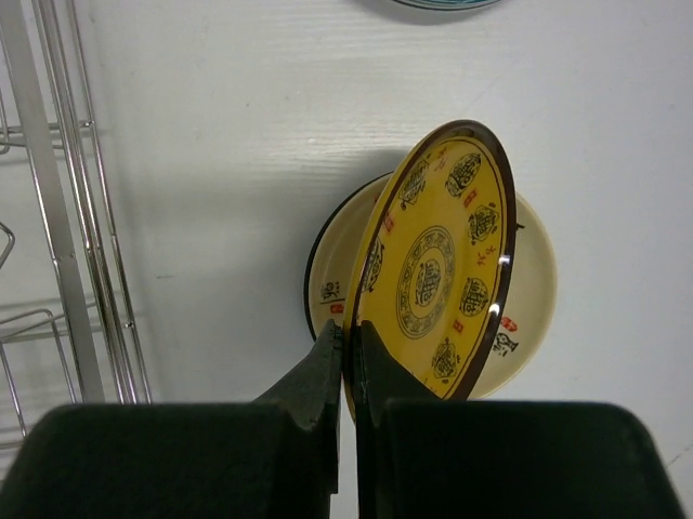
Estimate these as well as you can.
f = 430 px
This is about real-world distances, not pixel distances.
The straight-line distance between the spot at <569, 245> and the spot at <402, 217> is 0.16m.
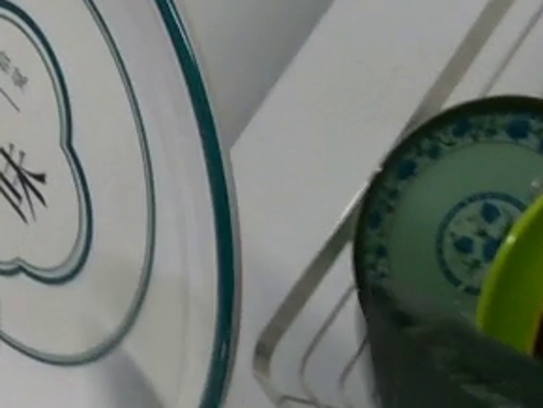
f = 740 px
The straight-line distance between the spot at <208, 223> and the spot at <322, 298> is 0.47m.
